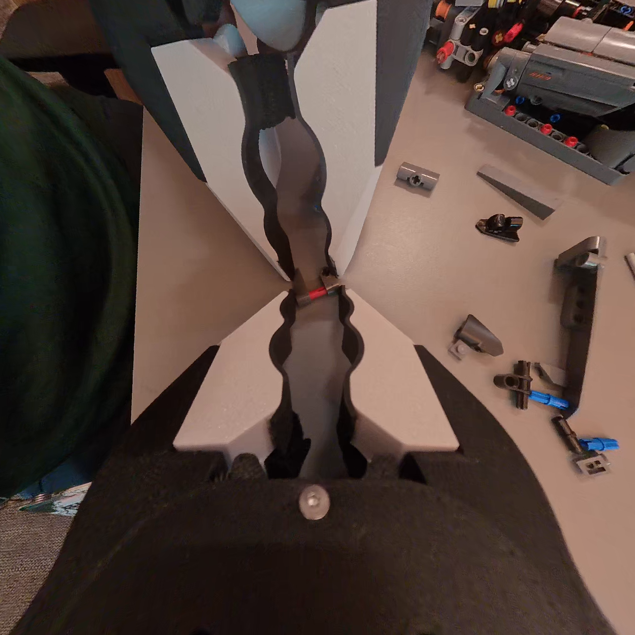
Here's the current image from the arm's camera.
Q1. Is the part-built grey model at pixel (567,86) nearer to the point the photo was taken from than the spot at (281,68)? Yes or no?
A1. No.

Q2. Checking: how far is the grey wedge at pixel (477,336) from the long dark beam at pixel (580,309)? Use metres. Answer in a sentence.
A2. Going straight from the grey wedge at pixel (477,336) to the long dark beam at pixel (580,309) covers 0.054 metres.

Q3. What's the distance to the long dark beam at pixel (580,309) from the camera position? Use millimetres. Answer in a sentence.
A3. In this image, the depth of the long dark beam at pixel (580,309) is roughly 136 millimetres.

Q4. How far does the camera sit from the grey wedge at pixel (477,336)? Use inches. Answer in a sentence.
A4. The estimated depth of the grey wedge at pixel (477,336) from the camera is 5.4 inches.

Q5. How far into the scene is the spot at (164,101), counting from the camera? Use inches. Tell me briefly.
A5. The spot at (164,101) is at a depth of 3.6 inches.

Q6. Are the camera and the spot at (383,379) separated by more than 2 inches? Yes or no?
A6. Yes.

